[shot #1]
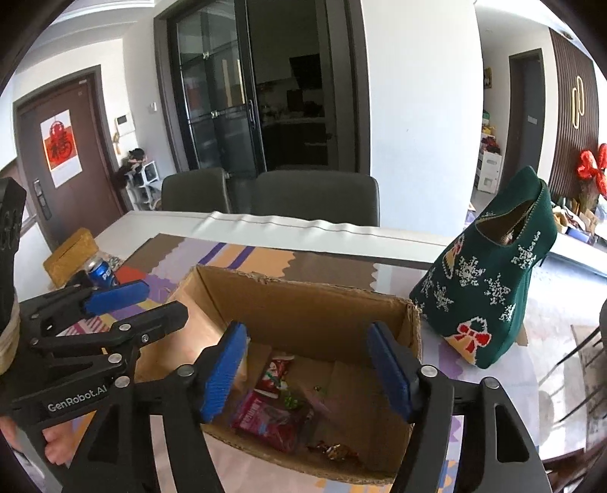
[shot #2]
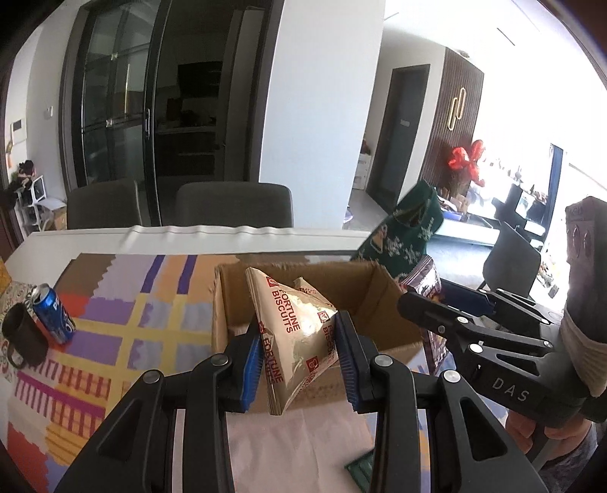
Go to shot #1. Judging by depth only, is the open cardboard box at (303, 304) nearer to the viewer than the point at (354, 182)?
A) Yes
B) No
A)
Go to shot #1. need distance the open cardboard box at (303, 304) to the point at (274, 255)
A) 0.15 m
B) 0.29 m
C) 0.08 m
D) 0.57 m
B)
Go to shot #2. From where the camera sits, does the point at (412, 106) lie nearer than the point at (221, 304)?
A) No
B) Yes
A)
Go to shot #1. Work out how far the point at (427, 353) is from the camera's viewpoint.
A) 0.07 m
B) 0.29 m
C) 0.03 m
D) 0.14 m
B)
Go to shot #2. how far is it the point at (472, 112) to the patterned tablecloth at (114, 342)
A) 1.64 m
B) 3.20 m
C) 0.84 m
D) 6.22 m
B)
